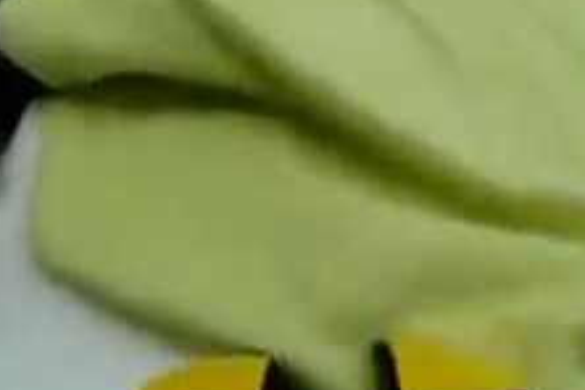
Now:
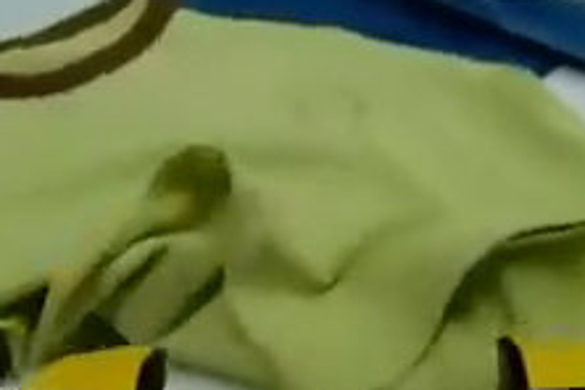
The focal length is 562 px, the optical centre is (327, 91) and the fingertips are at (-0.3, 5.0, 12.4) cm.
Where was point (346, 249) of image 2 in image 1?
[469, 49]
